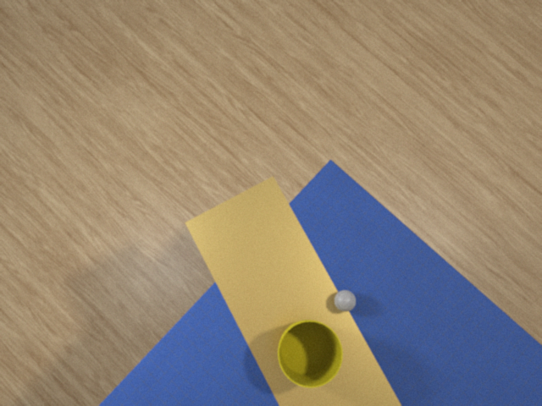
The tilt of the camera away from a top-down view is 11 degrees.
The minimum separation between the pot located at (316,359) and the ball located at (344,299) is 4.4cm.
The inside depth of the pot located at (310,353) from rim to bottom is 9.7cm.
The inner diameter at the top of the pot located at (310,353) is 11.3cm.
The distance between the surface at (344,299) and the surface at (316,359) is 13.7cm.
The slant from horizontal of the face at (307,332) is 0 degrees.
